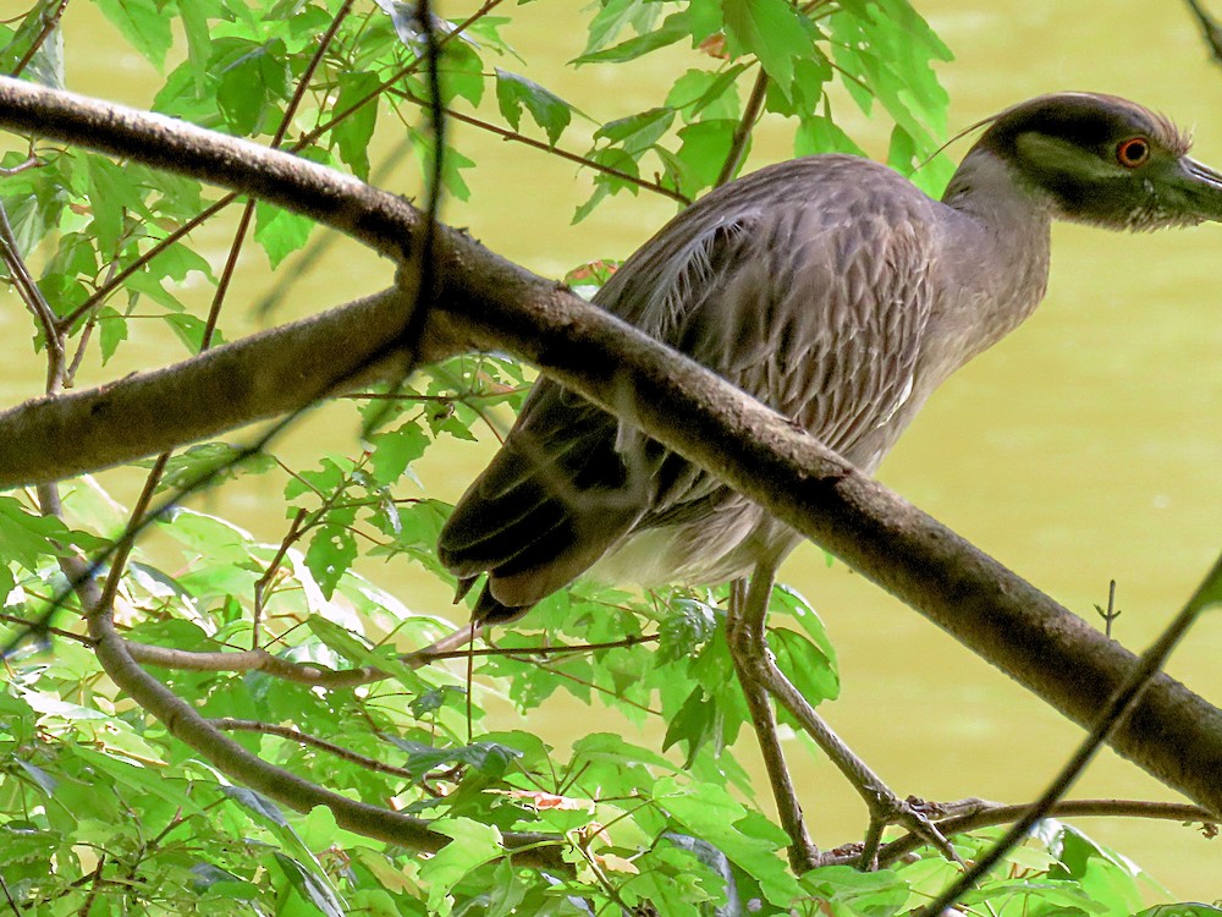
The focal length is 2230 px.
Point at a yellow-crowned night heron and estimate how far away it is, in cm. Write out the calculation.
Location: (815, 345)
Edge pixels: (463, 580), (1156, 116)
Span in the image = √((1156 − 463)² + (580 − 116)²) = 834 px
Physical span ≈ 40.6 cm
Depth = focal length × physical span / span in the image = 2230 × 40.6 / 834 = 108.6 cm
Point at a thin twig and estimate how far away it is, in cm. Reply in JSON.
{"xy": [1011, 812], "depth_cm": 97.2}
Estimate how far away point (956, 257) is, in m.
1.125
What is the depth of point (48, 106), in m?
0.748
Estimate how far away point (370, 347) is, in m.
0.805
